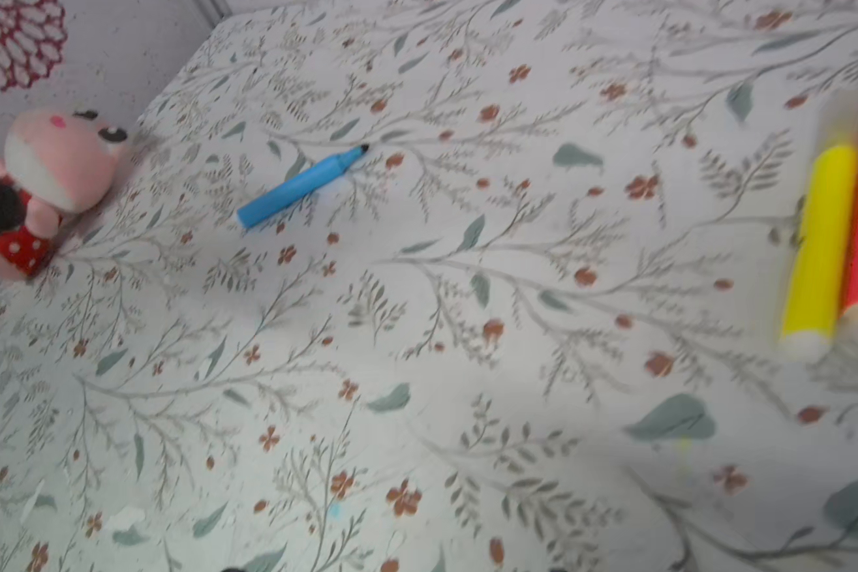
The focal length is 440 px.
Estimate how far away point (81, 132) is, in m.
0.452
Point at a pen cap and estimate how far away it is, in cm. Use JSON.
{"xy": [841, 118], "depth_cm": 20.7}
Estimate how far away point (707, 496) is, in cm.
16.7
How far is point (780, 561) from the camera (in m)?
0.151
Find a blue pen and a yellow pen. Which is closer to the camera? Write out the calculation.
Blue pen: at (332, 167), depth ≈ 34.2 cm
Yellow pen: at (811, 314), depth ≈ 17.0 cm
Depths: 17.0 < 34.2
Closer to the camera: yellow pen
